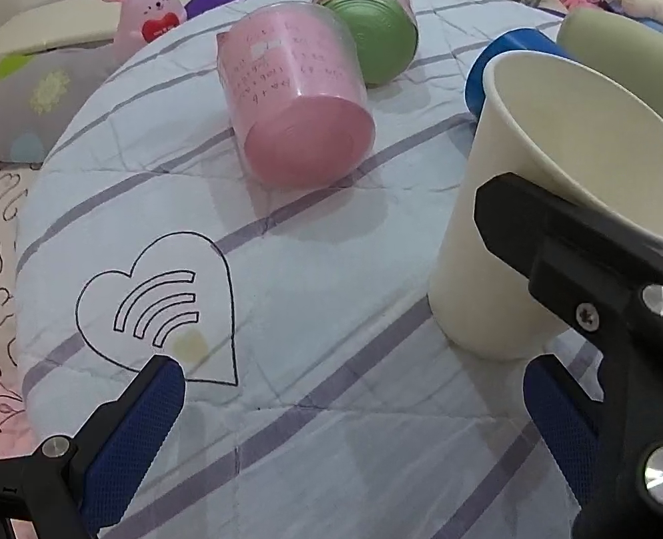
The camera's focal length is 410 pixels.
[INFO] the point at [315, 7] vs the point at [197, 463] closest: The point at [197, 463]
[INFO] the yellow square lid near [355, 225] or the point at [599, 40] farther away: Not in frame
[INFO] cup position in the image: [500, 291]
